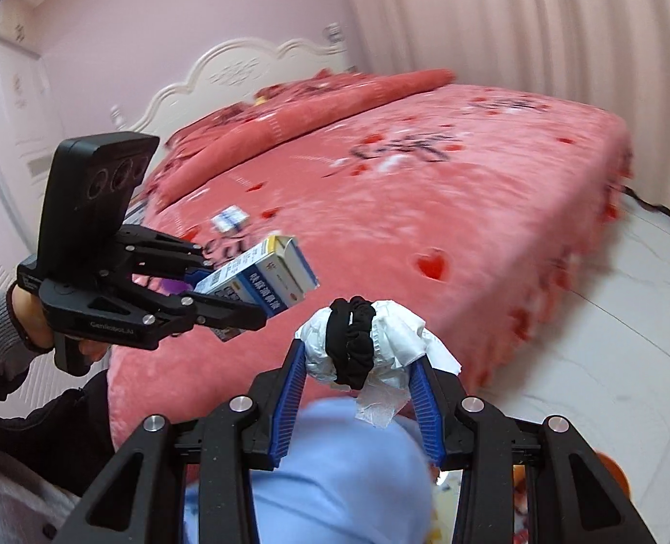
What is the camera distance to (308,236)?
1.543ft

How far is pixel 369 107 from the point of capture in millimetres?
1211

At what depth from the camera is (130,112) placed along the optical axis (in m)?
1.514

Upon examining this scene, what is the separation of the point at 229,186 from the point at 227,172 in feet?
0.720

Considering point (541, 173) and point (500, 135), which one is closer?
point (541, 173)

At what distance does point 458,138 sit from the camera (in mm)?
668

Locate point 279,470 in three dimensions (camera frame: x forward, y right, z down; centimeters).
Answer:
(20.6, -4.9, 16.4)

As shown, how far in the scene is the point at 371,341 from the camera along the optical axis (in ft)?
0.375

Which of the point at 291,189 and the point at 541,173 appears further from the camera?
the point at 291,189

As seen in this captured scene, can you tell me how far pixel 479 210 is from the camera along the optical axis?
0.411 metres

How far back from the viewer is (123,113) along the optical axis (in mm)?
1491

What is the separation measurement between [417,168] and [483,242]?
0.261 metres

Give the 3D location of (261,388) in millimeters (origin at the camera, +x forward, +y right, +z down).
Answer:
(91, -25, 38)

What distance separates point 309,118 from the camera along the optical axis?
3.618 feet

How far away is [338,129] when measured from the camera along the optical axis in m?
1.037

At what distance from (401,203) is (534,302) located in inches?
12.75

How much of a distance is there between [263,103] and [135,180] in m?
2.040

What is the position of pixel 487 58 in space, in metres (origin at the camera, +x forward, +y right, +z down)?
(1.289, 0.900, -1.309)

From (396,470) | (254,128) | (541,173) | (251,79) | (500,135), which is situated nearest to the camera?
(396,470)

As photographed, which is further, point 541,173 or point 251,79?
point 251,79

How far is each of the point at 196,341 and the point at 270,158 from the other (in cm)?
79.8

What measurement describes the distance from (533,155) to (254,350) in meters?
0.642

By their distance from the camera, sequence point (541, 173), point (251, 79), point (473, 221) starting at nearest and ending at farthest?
point (473, 221) → point (541, 173) → point (251, 79)
